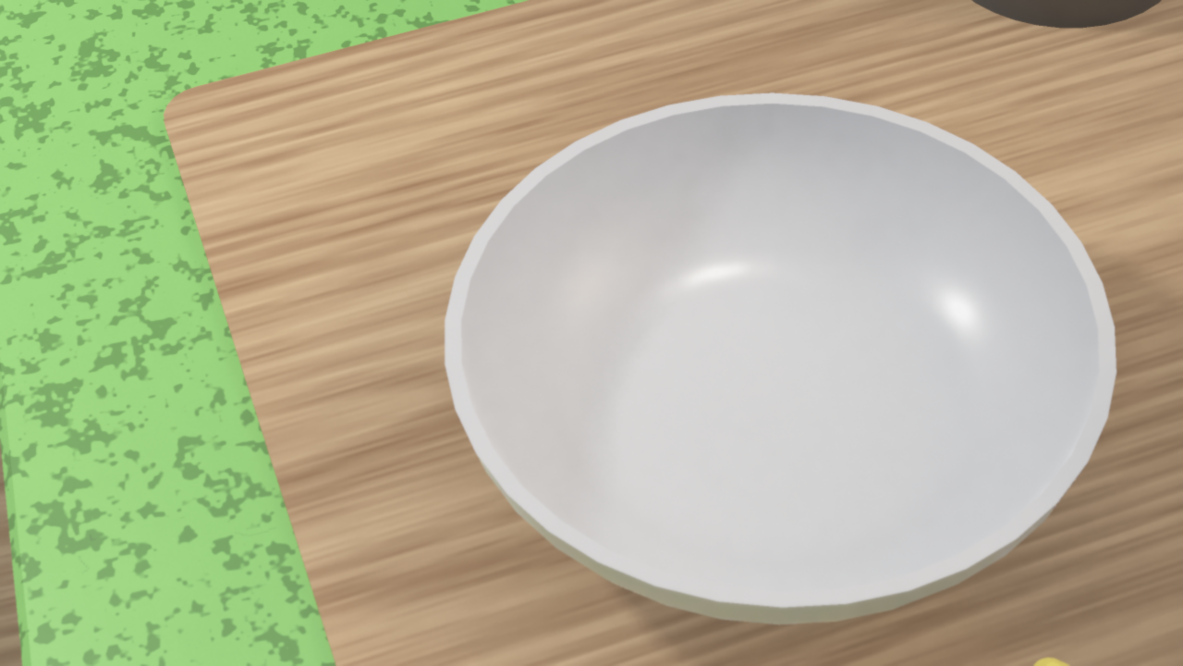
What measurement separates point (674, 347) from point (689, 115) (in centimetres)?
4.7

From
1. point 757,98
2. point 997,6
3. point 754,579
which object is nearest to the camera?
point 754,579

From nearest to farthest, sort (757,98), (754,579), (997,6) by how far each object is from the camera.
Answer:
(754,579) → (757,98) → (997,6)

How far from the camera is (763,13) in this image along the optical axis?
18.77 inches

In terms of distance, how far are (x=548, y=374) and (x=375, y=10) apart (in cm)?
13.0

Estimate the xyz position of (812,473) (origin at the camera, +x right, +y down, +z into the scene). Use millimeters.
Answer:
(42, 26, 387)

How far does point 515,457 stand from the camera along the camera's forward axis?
0.374m

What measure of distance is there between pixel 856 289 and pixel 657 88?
0.077 metres

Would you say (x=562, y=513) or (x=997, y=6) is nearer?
(x=562, y=513)

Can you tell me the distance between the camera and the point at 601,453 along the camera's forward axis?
0.390 m

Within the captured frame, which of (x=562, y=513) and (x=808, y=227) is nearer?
(x=562, y=513)

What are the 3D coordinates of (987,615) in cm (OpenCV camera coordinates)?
(7.1, 5.1, 37.0)

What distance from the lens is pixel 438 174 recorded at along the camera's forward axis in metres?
0.447

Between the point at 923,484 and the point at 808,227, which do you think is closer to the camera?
the point at 923,484

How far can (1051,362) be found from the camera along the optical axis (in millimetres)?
384

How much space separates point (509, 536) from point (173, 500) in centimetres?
6.7

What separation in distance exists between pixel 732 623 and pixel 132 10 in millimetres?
221

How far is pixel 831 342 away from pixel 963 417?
0.103ft

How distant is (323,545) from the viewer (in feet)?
1.262

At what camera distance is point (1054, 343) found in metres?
0.386

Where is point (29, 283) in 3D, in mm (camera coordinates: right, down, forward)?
(-119, -10, 433)

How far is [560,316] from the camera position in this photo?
0.404 meters

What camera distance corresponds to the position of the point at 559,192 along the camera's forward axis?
405 millimetres
